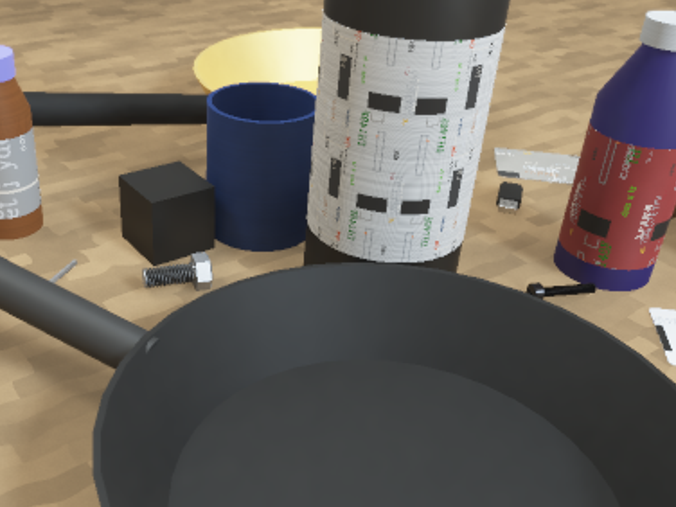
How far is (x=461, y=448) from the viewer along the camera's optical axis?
0.371 meters

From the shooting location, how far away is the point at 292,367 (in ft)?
1.338

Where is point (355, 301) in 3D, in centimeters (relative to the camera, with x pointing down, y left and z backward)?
(2.4, -0.8, -41.9)

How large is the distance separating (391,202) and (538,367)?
0.106 m

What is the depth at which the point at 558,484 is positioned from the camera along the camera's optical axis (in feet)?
1.174

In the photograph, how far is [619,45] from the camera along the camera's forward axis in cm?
96.5

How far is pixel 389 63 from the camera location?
0.383 metres

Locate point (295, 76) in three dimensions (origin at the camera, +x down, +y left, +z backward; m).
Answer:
(-0.164, 0.040, -0.775)

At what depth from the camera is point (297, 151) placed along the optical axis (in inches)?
19.11

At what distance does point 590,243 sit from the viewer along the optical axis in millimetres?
498

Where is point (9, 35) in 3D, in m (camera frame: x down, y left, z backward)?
(-0.230, 0.344, -0.850)

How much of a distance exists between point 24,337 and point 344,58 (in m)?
0.214

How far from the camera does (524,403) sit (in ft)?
1.316

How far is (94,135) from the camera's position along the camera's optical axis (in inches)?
25.31
